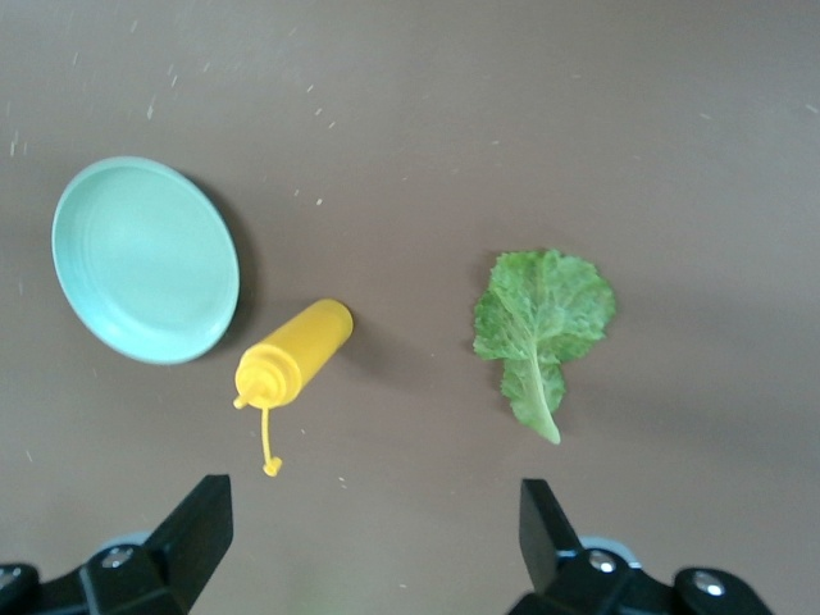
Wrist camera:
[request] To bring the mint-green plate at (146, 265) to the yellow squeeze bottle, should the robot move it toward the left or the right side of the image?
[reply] Right
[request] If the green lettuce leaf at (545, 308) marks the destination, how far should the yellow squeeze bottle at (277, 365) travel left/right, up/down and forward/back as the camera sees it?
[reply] 20.7 cm right, 4.0 cm up and 8.5 cm forward
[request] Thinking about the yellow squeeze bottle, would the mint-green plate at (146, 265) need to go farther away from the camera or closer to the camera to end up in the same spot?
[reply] Closer
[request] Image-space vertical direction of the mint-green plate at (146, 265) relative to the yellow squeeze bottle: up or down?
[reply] Up
